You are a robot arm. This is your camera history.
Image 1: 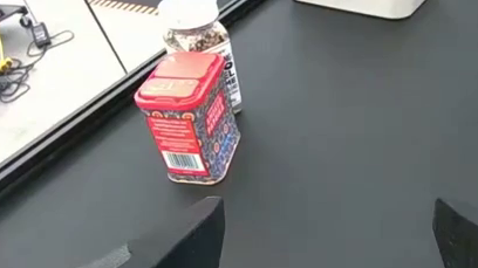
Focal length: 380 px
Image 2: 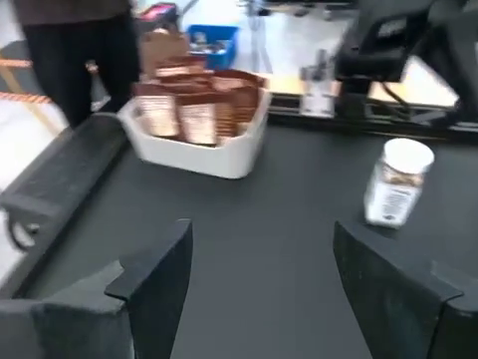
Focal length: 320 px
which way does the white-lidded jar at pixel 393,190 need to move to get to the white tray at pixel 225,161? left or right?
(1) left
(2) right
1
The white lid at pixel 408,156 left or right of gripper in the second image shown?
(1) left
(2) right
2
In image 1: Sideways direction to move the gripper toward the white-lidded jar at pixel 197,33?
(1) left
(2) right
1
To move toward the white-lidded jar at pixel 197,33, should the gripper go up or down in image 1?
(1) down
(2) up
2
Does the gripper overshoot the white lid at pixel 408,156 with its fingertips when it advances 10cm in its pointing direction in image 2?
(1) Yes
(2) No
2
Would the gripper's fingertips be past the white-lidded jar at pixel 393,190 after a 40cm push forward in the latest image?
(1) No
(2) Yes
2
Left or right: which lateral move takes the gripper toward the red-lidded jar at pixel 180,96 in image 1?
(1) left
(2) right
1
